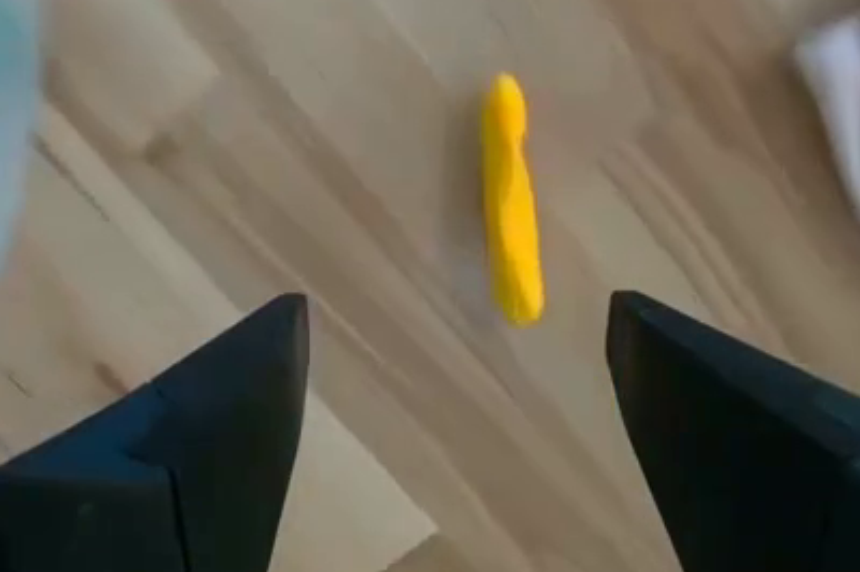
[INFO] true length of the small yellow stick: 7 centimeters.
